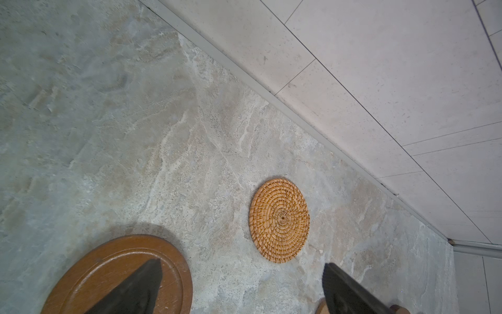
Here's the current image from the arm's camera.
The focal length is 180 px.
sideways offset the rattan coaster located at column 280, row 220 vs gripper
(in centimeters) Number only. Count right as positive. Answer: 5.5
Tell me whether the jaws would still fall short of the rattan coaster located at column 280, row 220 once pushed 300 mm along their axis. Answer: no
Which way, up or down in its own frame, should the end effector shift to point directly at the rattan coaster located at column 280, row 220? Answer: down
